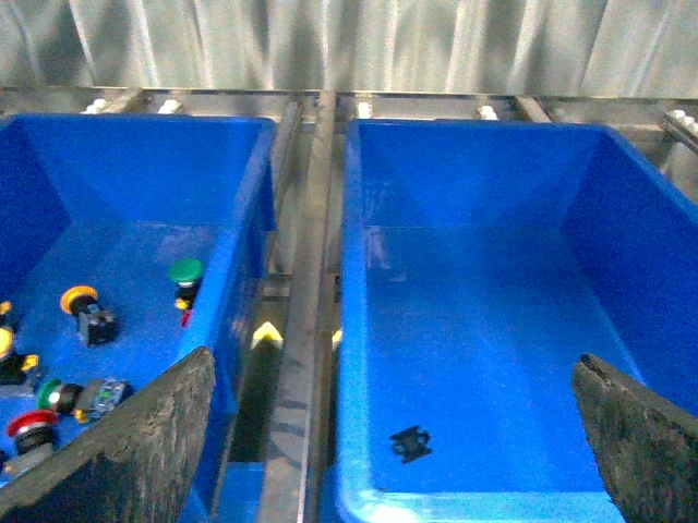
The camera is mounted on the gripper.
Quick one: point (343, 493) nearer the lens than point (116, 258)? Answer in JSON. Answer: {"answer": true}
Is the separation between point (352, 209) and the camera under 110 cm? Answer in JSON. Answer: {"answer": true}
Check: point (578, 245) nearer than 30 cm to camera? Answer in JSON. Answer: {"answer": false}
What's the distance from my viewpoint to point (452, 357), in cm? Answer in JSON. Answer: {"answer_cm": 50.5}
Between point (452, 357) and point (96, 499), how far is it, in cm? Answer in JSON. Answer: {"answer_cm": 47.6}
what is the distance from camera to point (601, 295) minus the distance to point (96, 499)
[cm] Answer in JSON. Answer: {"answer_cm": 51.3}
